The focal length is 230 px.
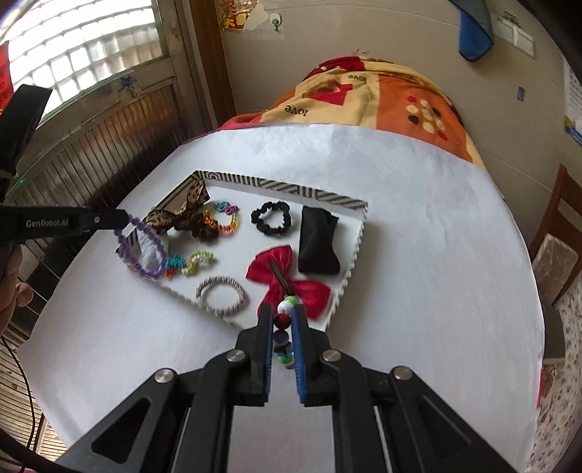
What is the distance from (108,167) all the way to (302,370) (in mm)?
664

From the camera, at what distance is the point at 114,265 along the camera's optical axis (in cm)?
31.2

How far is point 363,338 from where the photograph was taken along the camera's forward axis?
0.736ft

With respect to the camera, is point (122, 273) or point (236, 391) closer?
point (236, 391)

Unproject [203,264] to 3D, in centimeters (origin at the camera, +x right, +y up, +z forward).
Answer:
(-12.1, -3.8, 30.3)

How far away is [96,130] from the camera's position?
38.2 centimetres

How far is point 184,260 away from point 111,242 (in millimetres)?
211

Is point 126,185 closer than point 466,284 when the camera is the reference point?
No

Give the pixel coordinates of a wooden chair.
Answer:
(561,234)

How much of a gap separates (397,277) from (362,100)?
0.405 metres

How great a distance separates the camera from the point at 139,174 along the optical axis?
562mm

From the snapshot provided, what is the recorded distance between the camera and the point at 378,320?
0.236 m

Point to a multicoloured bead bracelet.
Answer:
(283,325)

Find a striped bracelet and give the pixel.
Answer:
[223, 295]

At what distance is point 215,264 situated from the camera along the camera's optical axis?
302mm

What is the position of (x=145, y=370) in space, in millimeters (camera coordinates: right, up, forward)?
(-171, -158, 200)

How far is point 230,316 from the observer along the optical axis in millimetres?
249

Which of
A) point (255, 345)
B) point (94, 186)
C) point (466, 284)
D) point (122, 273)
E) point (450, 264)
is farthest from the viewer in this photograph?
point (94, 186)

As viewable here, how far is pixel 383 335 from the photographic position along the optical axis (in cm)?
22.3

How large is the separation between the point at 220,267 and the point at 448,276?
31.8 cm
